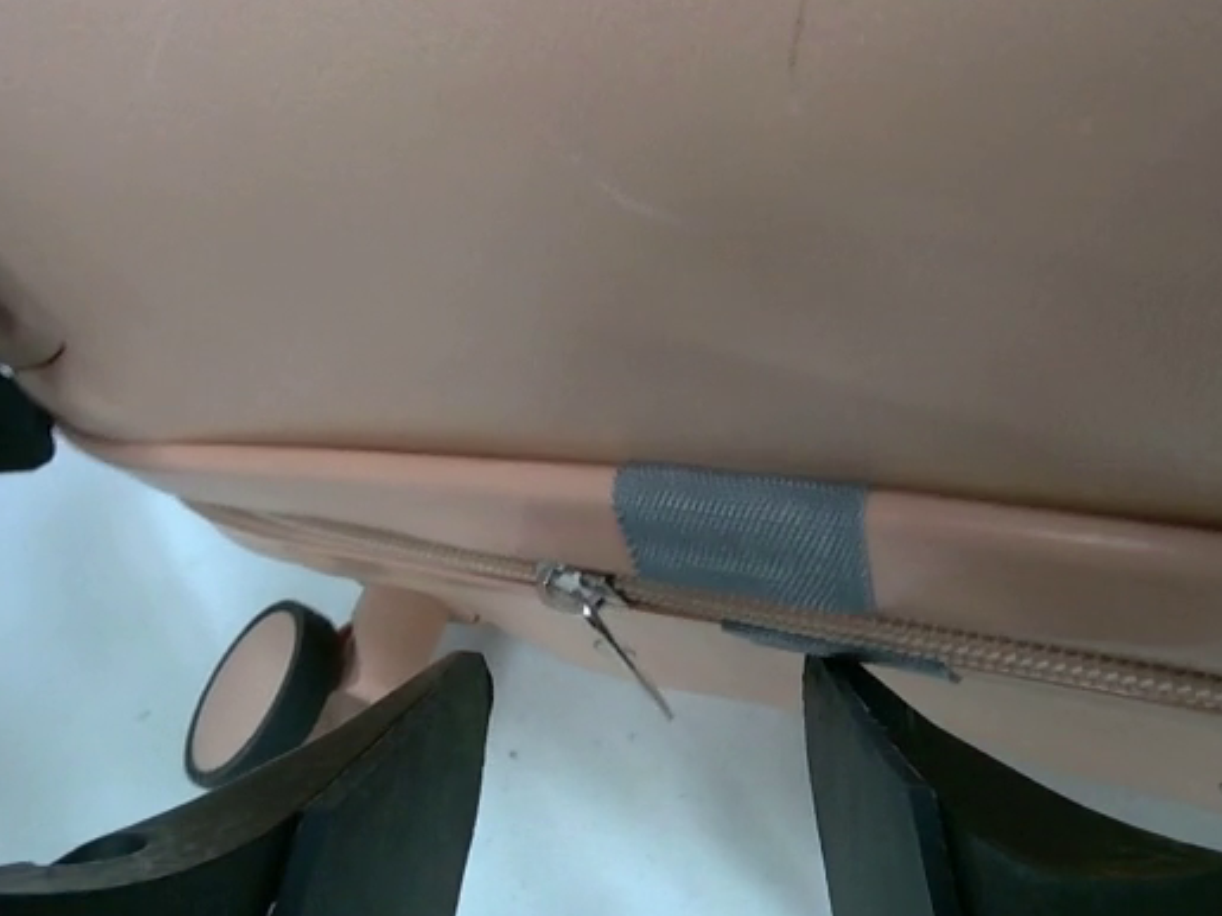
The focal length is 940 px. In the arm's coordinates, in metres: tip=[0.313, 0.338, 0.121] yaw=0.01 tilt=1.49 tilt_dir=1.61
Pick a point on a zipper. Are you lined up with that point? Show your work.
Zipper: at (575, 592)
Where the gripper would land if it went straight down: (811, 839)
Offset right in the picture ≈ -0.006 m
Offset up in the picture ≈ 0.008 m
Picture right, in the arm's axes = (cos(yaw), sin(yaw)) = (cos(0.01), sin(0.01)) = (1.000, 0.010)
Picture up, in the arm's axes = (-sin(yaw), cos(yaw)) = (-0.010, 1.000)
Move = offset right × picture right + offset up × picture up = -0.006 × (1.000, 0.010) + 0.008 × (-0.010, 1.000) = (-0.006, 0.008) m
Goal = tip + move = (0.313, 0.338) + (-0.006, 0.008) = (0.307, 0.346) m
Distance to move = √((-0.006)² + 0.008²) = 0.010 m
Lined up (within 0.02 m)? 0.010 < 0.02, so yes
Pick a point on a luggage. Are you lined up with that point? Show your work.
Luggage: at (950, 331)
Where the gripper would land if it went straight down: (811, 839)
Offset right in the picture ≈ 0.056 m
Offset up in the picture ≈ -0.008 m, after correcting for the viewing angle (in raw pixels, the point is above the landing spot)
Picture right, in the arm's axes = (cos(yaw), sin(yaw)) = (cos(0.01), sin(0.01)) = (1.000, 0.010)
Picture up, in the arm's axes = (-sin(yaw), cos(yaw)) = (-0.010, 1.000)
Move = offset right × picture right + offset up × picture up = 0.056 × (1.000, 0.010) + (-0.008) × (-0.010, 1.000) = (0.056, -0.007) m
Goal = tip + move = (0.313, 0.338) + (0.056, -0.007) = (0.369, 0.331) m
Distance to move = √(0.056² + (-0.007)²) = 0.056 m
Lined up (within 0.02 m)? 0.056 ≥ 0.02, so no
